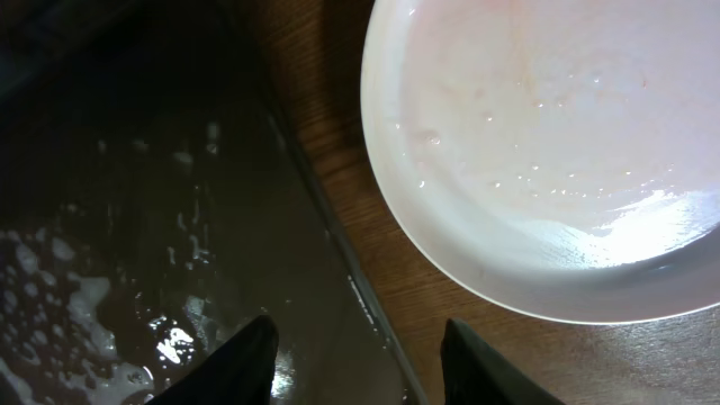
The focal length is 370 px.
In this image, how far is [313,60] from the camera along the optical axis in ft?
0.566

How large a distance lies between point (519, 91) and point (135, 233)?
22.4 cm

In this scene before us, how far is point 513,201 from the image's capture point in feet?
0.565

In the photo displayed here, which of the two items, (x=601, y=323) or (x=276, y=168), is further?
(x=276, y=168)

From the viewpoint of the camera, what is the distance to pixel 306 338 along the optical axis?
22.0cm

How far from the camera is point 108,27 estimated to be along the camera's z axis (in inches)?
7.29

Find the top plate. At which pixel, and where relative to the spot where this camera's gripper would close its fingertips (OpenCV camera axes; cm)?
[540,146], offset (8.3, -5.9, 6.8)

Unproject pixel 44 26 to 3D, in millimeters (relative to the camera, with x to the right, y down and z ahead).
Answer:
(-165, -92, 191)

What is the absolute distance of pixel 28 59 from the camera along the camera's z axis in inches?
7.81

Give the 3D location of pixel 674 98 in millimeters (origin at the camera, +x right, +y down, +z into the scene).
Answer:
(131, -42, 149)

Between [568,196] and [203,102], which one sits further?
[203,102]

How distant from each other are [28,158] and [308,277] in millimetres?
184

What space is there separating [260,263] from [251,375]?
0.453 ft

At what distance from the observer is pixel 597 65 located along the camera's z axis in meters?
0.150

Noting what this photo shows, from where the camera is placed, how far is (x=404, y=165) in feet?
0.529

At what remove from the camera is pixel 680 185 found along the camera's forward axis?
15.7 centimetres

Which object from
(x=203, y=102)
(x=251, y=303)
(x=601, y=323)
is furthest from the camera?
(x=251, y=303)

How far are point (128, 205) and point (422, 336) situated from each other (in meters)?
0.187
